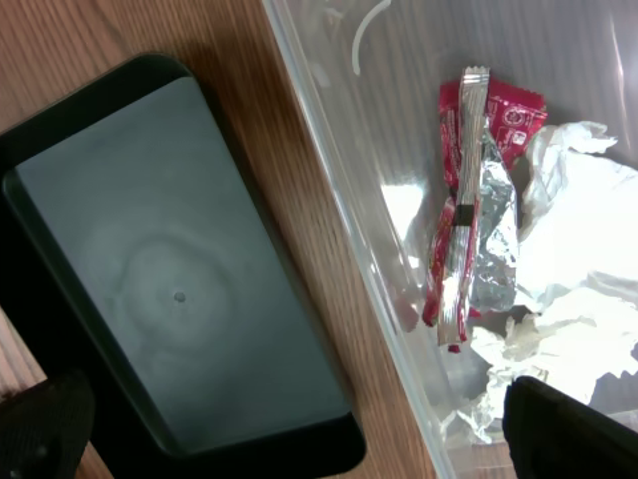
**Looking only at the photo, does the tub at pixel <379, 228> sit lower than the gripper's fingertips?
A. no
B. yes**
A.

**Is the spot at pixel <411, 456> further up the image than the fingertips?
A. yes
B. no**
B.

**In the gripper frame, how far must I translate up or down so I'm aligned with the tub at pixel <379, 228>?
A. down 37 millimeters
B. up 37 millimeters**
A.

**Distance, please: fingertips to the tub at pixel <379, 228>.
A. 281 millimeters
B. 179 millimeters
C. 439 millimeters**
B.

